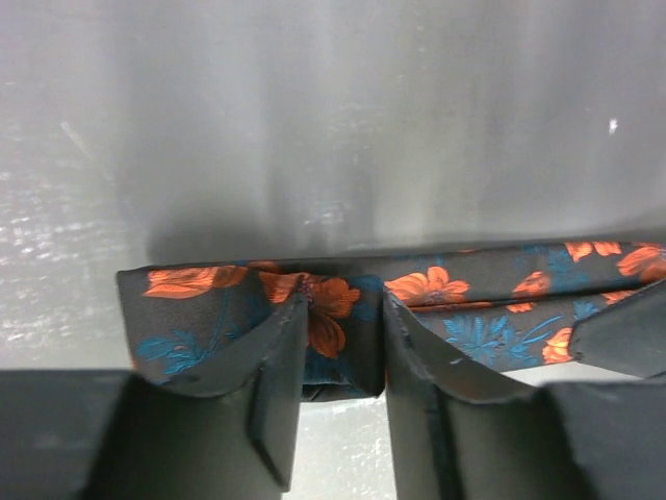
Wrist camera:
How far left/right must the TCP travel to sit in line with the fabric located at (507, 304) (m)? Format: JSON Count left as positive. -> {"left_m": -0.075}
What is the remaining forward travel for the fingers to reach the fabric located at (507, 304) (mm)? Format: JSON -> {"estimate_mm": 18}
